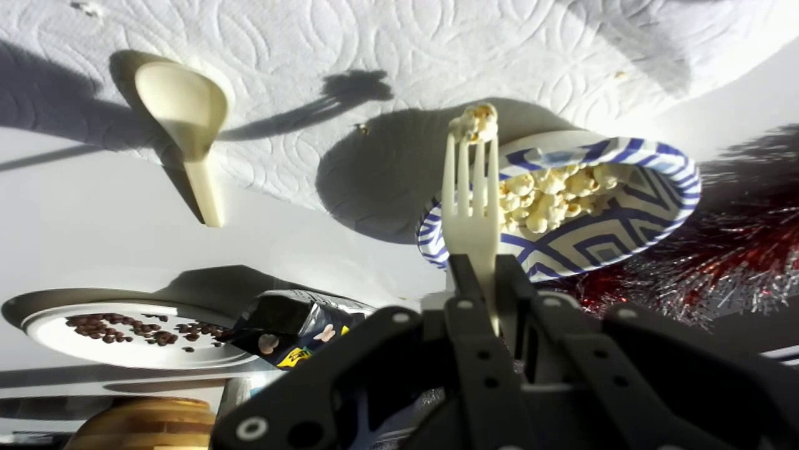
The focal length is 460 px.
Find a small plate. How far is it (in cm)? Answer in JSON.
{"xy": [137, 354], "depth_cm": 53.1}
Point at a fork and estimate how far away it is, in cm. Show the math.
Position in the image: (470, 224)
Edge pixels: (443, 234), (499, 234)
Span in pixels = 499 - 443 = 56 px
Physical span ≈ 2.1 cm
Distance from the camera = focal length * physical span / span in pixels = 460 * 2.1 / 56 = 17.2 cm
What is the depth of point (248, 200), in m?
0.280
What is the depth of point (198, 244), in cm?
32.7
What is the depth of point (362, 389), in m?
0.100
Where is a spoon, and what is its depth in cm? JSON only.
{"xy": [184, 100], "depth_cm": 20.3}
